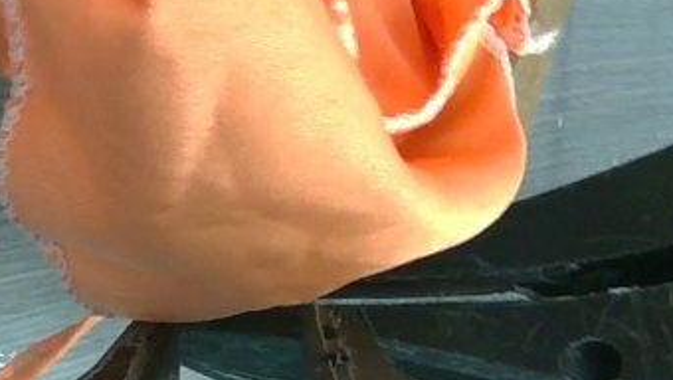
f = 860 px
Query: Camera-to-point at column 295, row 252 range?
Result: 9 centimetres
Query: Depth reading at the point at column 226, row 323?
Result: 15 centimetres
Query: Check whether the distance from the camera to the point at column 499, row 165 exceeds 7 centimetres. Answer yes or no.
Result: yes
